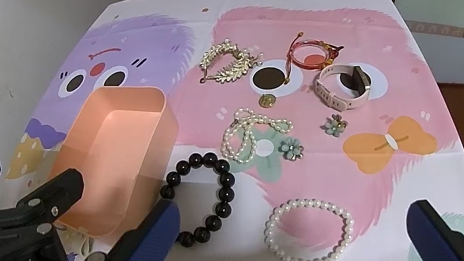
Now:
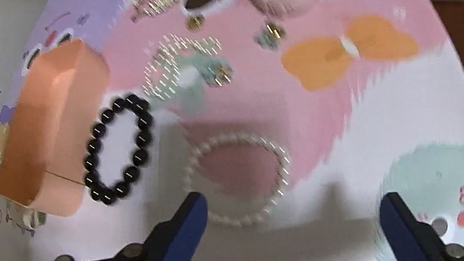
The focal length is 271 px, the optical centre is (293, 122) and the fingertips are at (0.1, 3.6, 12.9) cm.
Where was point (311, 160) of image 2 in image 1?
[366, 223]
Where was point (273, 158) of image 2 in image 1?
[340, 220]
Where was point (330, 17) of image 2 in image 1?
[376, 115]
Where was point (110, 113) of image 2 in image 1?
[187, 166]
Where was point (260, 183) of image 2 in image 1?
[330, 237]
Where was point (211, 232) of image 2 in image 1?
out of view
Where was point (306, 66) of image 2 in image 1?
[361, 154]
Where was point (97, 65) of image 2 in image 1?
[172, 118]
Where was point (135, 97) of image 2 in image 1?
[214, 156]
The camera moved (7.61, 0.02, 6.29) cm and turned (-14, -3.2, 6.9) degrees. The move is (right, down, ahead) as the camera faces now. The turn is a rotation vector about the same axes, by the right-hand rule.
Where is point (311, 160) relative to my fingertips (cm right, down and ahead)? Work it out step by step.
Same point in image 1: (366, 223)
Lens distortion: too large to triangulate
Estimated depth: about 18.1 cm
Right of the camera = (x - centre x) * depth / focal length = (311 - 293) * 18.1 / 271 = 1.2 cm
Down from the camera = (y - centre y) * depth / focal length = (160 - 122) * 18.1 / 271 = 2.5 cm
Offset = (right, down, depth) - fingertips = (1.2, 2.5, 18.1) - (0.1, 3.6, 12.9) = (1.1, -1.1, 5.2) cm
Between the fingers? no
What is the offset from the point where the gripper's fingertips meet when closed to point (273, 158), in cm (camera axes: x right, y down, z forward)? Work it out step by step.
Same point in image 1: (340, 220)
Lens distortion: small
Without the rotation = (340, 220) rotated by (14, 3.2, -6.9) degrees = (360, 144)
Shift in x = 360 - 273 = 87 px
Pixels from centre = 360 - 293 = 67 px
Depth = (focal length * move right - pixels from centre * move ahead) / shift = (271 * 7.61 - 67 * 6.29) / 87 = (2062.31 - 421.43) / 87 = 1640.88 / 87 = 18.9 cm
Right of the camera = (x - centre x) * depth / focal length = (273 - 293) * 18.9 / 271 = -1.4 cm
Down from the camera = (y - centre y) * depth / focal length = (158 - 122) * 18.9 / 271 = 2.5 cm
Offset = (right, down, depth) - fingertips = (-1.4, 2.5, 18.9) - (0.1, 3.6, 12.9) = (-1.5, -1.1, 6.0) cm
Between the fingers? no
